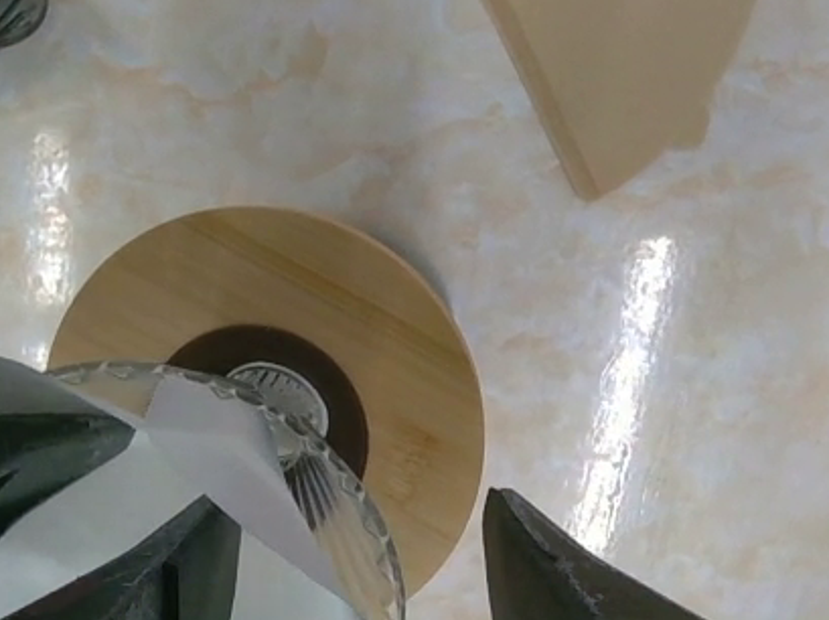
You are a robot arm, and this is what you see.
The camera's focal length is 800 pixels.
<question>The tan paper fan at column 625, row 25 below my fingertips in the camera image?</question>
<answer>No.</answer>
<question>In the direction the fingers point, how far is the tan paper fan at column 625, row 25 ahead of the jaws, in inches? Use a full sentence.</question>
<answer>Measured along the approach axis, the fingertips are short of the tan paper fan at column 625, row 25 by 8.8 in.</answer>
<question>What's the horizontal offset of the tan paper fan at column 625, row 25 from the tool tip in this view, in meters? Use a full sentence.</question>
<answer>The arm's lateral step to align the jaws with the tan paper fan at column 625, row 25 is 0.099 m to the right.</answer>
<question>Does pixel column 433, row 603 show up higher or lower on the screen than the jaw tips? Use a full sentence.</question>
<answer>In the camera image, pixel column 433, row 603 appears lower than the jaw tips.</answer>
